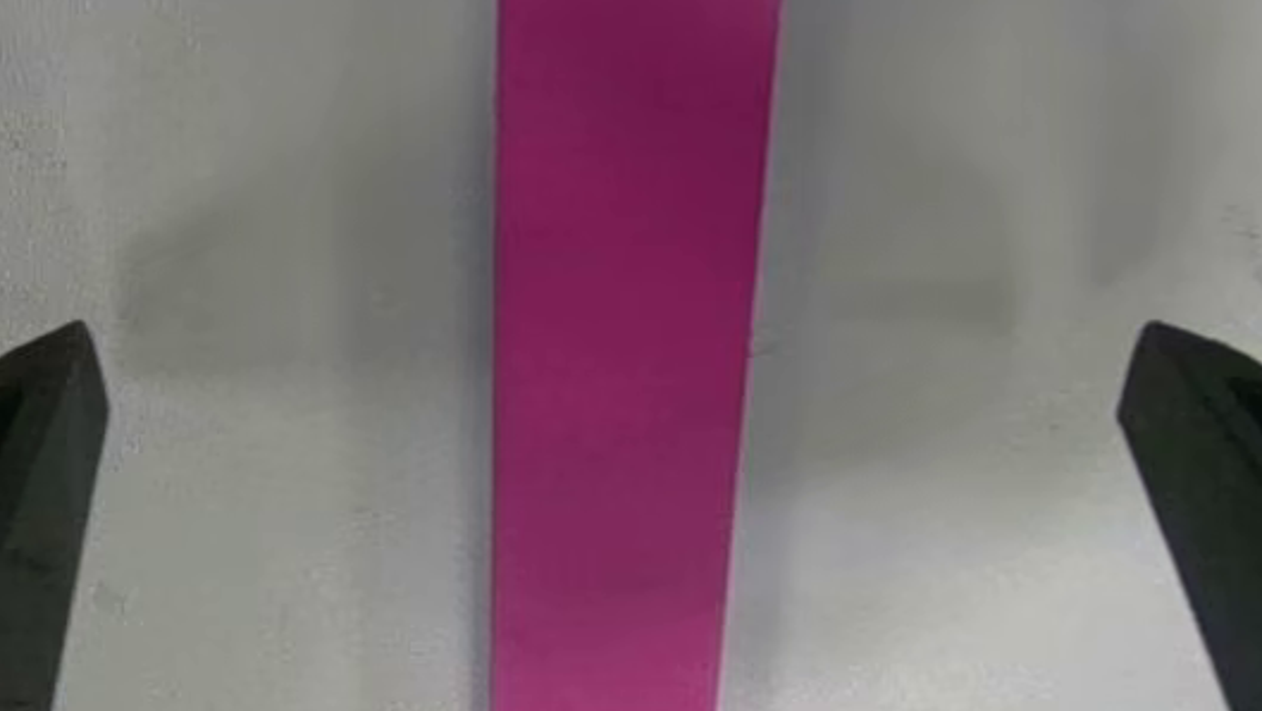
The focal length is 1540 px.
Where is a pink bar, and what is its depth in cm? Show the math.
Position in the image: (623, 308)
Opposite edges: (495, 283), (755, 290)
Span in pixels = √((755 − 495)² + (290 − 283)²) = 260 px
True span ≈ 2.0 cm
Depth = focal length × true span / span in pixels = 1540 × 2.0 / 260 = 11.8 cm
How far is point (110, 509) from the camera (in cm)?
13.8
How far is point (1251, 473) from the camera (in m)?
0.10
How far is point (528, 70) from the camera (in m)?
0.11
